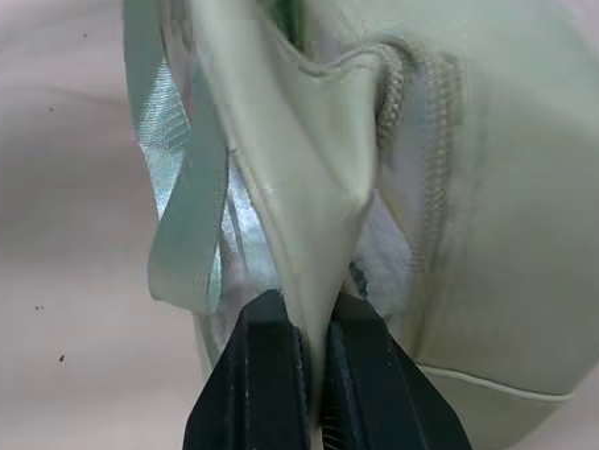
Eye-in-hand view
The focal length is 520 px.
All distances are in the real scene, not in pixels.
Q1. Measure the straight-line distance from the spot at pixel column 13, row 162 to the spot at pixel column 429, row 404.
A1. 278 mm.

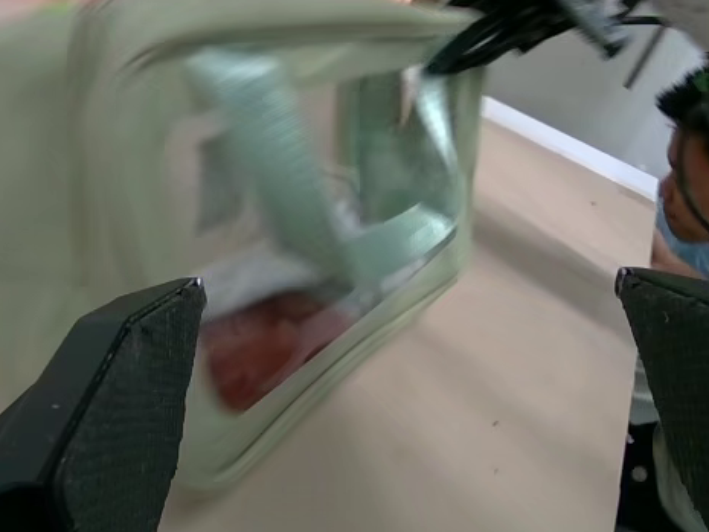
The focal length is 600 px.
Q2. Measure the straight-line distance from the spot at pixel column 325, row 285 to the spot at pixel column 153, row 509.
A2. 182 mm.

